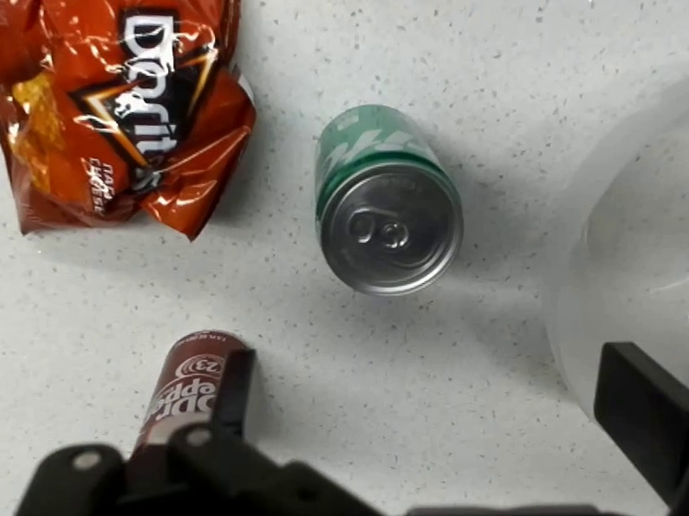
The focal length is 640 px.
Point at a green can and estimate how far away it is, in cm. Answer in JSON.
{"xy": [386, 203], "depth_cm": 22.8}
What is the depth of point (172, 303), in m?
0.37
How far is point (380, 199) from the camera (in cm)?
22.7
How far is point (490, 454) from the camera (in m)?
0.41
